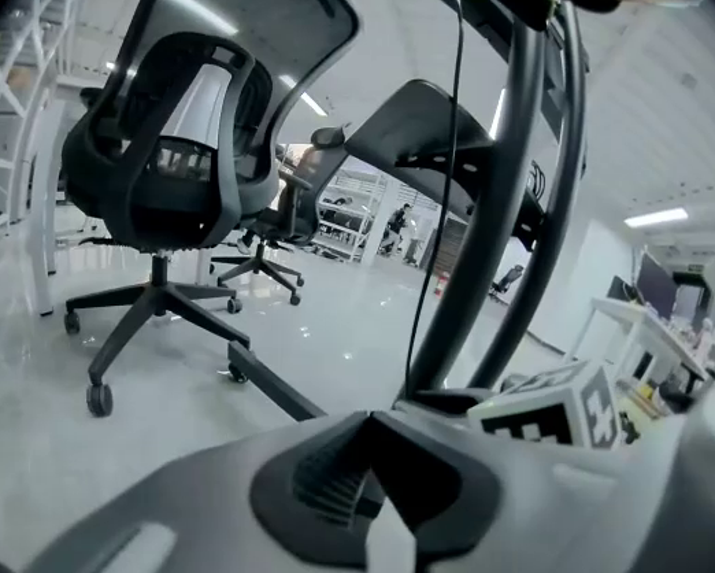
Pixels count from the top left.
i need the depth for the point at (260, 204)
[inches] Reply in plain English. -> The camera sees the point at (260, 204) at a depth of 17.7 inches.
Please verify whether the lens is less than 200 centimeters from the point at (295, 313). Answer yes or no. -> yes
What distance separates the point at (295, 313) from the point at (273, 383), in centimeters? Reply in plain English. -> As the crow flies, the point at (295, 313) to the point at (273, 383) is 64.9 centimeters.
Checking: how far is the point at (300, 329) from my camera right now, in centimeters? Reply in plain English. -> The z-distance from the camera to the point at (300, 329) is 88.2 centimeters.
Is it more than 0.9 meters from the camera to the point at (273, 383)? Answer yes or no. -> no
